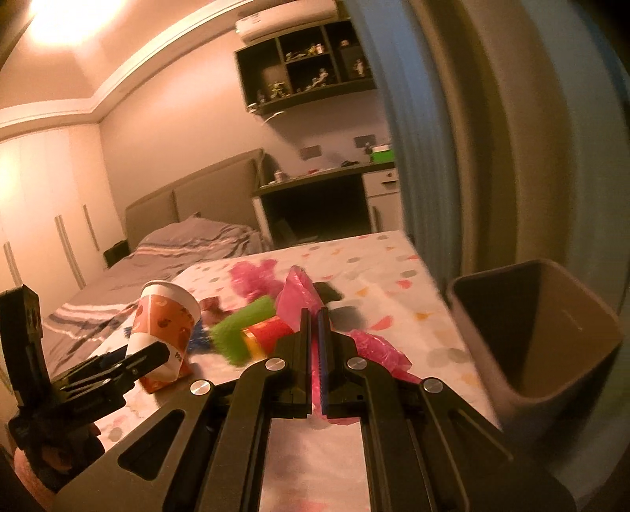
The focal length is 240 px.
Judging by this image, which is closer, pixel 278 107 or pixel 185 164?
pixel 278 107

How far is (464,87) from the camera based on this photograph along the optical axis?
1.022 feet

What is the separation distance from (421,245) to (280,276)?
0.759m

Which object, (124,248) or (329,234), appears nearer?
(329,234)

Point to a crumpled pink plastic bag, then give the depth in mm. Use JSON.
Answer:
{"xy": [299, 292], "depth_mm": 132}

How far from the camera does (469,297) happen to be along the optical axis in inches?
12.45

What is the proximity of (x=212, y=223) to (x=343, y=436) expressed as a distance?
1.870m

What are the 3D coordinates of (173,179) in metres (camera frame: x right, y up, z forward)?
(-1.455, 0.821, 2.130)

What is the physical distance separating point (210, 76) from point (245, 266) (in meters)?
2.276

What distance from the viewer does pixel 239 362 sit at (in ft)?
1.072

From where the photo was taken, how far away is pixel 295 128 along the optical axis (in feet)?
6.041

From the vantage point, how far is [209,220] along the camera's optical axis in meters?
1.813

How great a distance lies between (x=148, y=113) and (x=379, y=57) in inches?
97.31

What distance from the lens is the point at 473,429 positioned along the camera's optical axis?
4.5cm

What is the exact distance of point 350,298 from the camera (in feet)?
1.413

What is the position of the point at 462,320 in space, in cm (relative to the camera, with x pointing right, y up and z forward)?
(19.0, -8.0, 26.5)

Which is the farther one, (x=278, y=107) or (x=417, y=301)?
(x=278, y=107)

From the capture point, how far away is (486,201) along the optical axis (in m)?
0.396

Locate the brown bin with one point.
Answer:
(551, 327)
